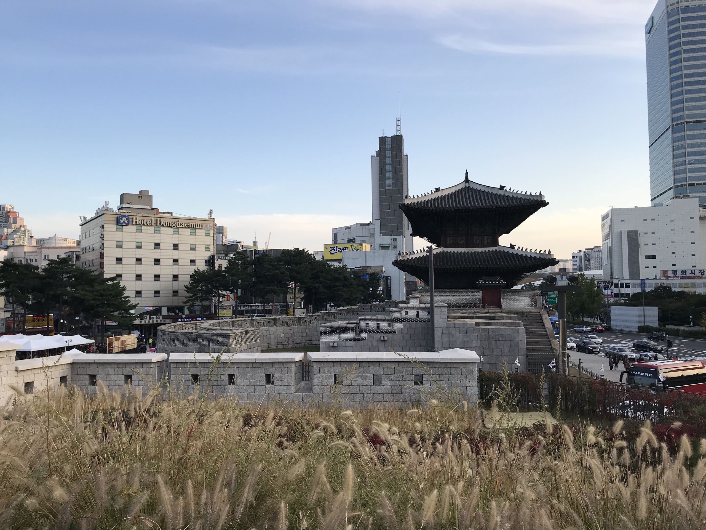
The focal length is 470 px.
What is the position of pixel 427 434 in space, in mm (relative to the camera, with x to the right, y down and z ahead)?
(804, 1822, 5074)

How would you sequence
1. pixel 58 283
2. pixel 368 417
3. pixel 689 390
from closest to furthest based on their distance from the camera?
pixel 368 417
pixel 689 390
pixel 58 283

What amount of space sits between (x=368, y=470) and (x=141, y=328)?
5110 centimetres

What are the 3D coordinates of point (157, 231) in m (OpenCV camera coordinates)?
(-21.67, -3.75, 52.50)

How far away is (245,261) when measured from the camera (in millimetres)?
52188

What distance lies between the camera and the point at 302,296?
6819 cm

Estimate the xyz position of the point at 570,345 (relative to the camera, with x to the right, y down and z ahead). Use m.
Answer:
(20.07, 7.39, 43.62)

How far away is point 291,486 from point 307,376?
306 inches

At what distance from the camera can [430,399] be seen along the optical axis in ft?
19.0

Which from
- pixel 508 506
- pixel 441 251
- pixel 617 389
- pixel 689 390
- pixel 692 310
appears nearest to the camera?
pixel 508 506

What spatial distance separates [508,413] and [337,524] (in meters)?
2.50

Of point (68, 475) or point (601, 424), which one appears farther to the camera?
point (601, 424)

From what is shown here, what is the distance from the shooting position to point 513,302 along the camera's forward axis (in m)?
23.9

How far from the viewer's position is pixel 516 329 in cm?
1819

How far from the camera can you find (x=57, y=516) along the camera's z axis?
337cm

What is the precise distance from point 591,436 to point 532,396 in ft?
29.3

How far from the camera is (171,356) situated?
11.0 meters

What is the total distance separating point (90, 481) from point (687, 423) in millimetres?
11402

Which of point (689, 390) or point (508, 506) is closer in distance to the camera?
point (508, 506)

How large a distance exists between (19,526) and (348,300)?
175ft

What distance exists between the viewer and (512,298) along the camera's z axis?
23906 mm

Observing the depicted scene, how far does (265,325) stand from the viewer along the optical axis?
28.0m

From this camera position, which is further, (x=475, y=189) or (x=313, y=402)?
(x=475, y=189)
